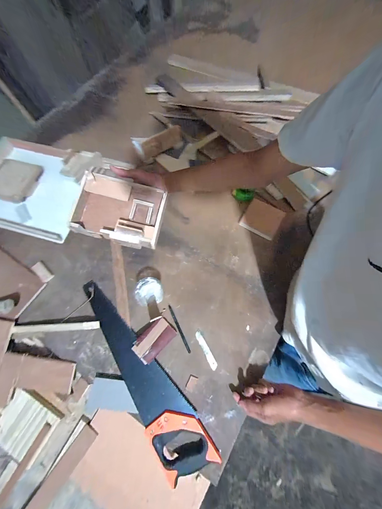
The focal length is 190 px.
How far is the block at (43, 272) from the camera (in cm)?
56.6
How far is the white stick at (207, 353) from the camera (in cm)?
50.5
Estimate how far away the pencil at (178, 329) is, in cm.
51.9
